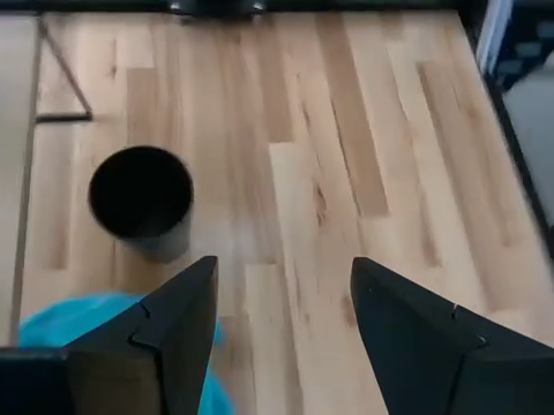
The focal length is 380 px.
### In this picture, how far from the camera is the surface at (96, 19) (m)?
The camera is separated from the surface at (96, 19) by 0.473 meters.

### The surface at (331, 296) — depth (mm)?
The camera sees the surface at (331, 296) at a depth of 403 millimeters.

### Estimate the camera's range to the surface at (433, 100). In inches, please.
Along the camera's viewing axis, the surface at (433, 100) is 20.2 inches out.

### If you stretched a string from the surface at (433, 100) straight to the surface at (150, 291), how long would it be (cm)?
The distance from the surface at (433, 100) to the surface at (150, 291) is 43.1 centimeters.

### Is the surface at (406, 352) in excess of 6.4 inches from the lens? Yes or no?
no

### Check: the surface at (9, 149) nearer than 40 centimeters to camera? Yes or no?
yes

